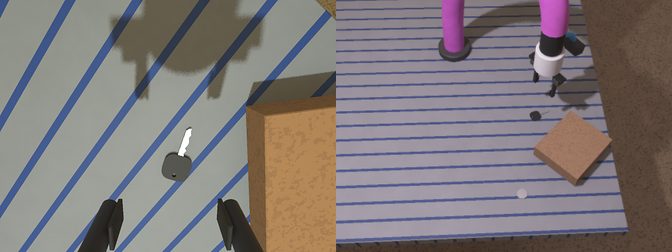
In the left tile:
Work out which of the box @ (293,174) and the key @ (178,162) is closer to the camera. The box is closest.
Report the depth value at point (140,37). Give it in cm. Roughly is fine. Maybe 17 cm.
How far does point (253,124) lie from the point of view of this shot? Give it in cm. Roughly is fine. Roughly 17 cm from the viewpoint.
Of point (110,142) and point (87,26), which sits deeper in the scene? Point (110,142) is further away.
